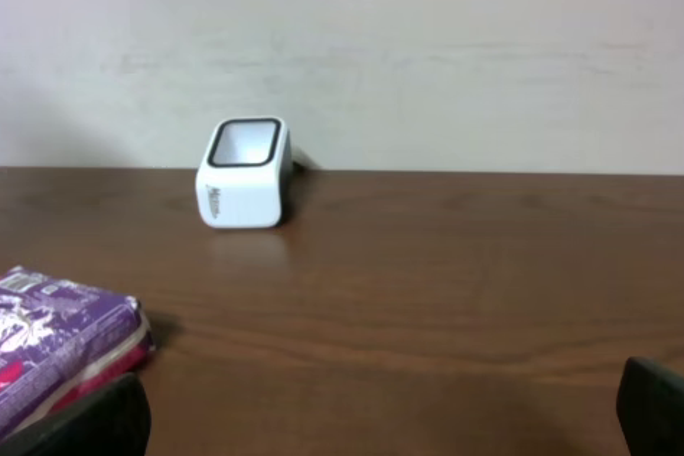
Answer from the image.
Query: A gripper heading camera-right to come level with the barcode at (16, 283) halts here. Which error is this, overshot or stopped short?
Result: overshot
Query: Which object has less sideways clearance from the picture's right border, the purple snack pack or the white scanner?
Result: the white scanner
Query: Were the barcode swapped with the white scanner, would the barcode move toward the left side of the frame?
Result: no
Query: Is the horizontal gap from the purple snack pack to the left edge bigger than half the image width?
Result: no
